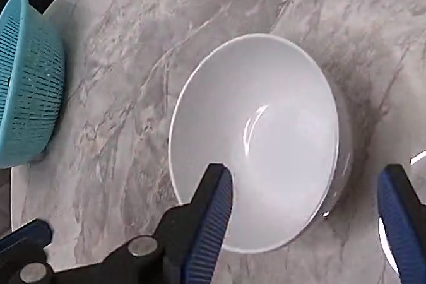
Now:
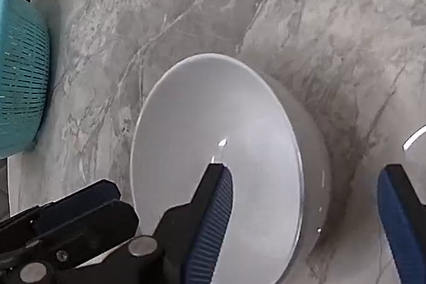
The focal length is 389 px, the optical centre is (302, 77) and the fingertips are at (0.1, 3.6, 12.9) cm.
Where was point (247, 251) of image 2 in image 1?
[275, 209]
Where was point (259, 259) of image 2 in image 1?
[288, 220]
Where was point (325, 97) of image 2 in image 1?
[342, 78]
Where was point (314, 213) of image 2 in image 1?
[340, 172]
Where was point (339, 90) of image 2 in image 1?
[354, 71]
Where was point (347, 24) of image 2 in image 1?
[359, 18]
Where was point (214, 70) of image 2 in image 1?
[255, 48]
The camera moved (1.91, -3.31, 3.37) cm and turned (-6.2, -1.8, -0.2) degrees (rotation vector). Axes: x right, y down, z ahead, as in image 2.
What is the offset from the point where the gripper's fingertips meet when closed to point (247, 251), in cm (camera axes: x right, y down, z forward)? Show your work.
In image 1: (275, 209)
Lens distortion: too large to triangulate
Depth ~ 17.9 cm
Right of the camera ~ -2.8 cm
Down from the camera ~ 8.7 cm
Offset = (right, down, depth) - fingertips = (-2.8, 8.7, 17.9) - (0.1, 3.6, 12.9) = (-2.9, 5.1, 5.0) cm
Between the fingers? no
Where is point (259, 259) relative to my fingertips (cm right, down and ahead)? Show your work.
In image 1: (288, 220)
Lens distortion: too large to triangulate
Depth ~ 17.2 cm
Right of the camera ~ -2.1 cm
Down from the camera ~ 8.8 cm
Offset = (right, down, depth) - fingertips = (-2.1, 8.8, 17.2) - (0.1, 3.6, 12.9) = (-2.2, 5.2, 4.3) cm
Between the fingers? no
